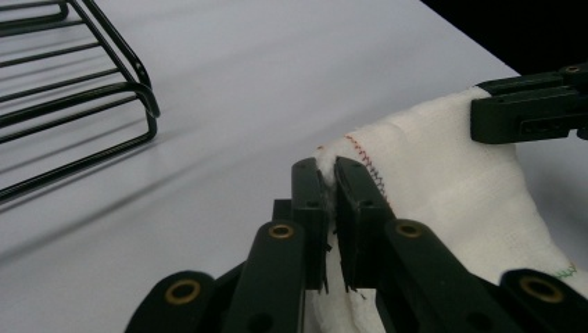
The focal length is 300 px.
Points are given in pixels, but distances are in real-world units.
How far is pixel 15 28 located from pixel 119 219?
13.8 cm

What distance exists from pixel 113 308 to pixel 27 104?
11.2 centimetres

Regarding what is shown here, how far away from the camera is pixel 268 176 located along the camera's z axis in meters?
0.161

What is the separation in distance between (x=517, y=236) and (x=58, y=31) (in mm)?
282

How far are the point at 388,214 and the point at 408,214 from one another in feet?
0.188

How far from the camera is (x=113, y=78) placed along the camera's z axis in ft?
0.561

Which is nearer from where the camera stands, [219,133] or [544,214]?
[219,133]

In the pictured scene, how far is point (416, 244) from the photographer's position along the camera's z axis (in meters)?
0.063

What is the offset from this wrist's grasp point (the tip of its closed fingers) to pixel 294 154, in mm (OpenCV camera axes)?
(-9, -14, 60)

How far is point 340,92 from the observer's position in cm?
21.4

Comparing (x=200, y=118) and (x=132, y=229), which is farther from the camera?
(x=200, y=118)

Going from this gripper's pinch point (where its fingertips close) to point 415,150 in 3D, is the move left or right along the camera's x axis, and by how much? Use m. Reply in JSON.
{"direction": "right", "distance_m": 0.041}

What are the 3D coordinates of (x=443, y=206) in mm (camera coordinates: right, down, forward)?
(67, 18, 135)

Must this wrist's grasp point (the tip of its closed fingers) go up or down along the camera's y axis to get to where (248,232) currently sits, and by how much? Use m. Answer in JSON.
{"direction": "down", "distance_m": 0.024}

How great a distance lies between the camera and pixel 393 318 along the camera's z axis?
0.065 metres

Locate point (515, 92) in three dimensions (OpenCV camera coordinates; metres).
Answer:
(0.110, -0.037, 0.148)

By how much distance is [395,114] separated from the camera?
13.4 centimetres

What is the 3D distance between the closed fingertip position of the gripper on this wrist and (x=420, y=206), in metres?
0.048

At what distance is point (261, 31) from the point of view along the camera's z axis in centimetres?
23.0

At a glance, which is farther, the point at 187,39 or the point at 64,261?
the point at 187,39

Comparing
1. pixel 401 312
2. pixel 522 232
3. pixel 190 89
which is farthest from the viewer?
pixel 190 89

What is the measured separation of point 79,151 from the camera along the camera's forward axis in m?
0.143

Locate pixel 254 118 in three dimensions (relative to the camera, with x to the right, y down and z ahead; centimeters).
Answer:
(-2.4, -2.9, 18.1)

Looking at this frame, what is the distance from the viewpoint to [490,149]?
155 mm

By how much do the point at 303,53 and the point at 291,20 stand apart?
0.042 m

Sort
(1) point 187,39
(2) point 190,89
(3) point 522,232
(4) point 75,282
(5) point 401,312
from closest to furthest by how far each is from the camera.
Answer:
(5) point 401,312
(4) point 75,282
(3) point 522,232
(2) point 190,89
(1) point 187,39

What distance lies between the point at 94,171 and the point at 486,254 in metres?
0.192
